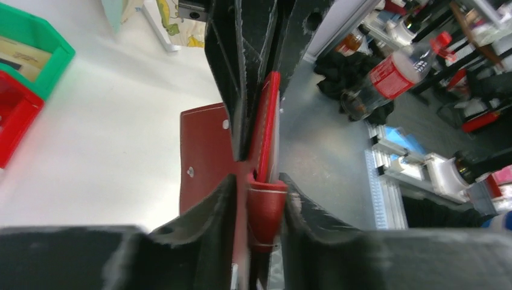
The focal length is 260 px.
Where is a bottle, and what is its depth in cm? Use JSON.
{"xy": [402, 69], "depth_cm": 67.3}
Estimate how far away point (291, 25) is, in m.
0.117
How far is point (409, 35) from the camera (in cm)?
132.2
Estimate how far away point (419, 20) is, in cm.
129.8
